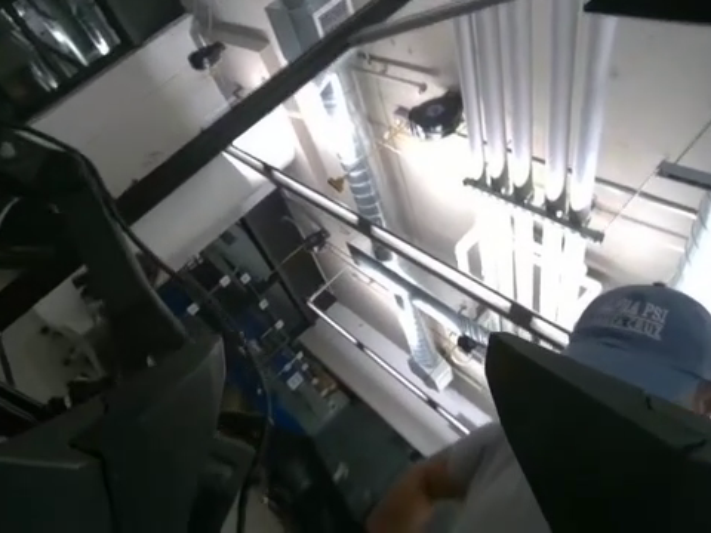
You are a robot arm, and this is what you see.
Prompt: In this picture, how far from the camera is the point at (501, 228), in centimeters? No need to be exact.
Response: 334cm.

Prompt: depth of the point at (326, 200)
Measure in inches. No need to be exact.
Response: 181in.

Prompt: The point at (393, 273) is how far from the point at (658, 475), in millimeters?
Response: 5207mm.

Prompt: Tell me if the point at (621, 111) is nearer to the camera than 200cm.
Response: No.

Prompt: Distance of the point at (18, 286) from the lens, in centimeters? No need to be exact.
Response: 64cm.

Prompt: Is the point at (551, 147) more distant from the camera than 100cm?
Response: Yes.

